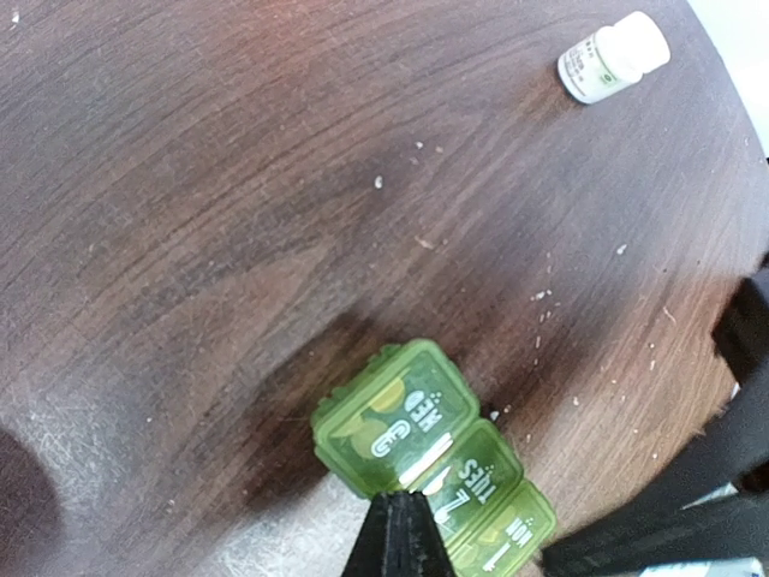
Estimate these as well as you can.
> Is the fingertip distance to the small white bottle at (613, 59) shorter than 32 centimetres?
Yep.
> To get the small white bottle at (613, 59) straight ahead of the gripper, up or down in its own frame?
Up.
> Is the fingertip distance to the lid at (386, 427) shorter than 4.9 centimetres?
Yep.
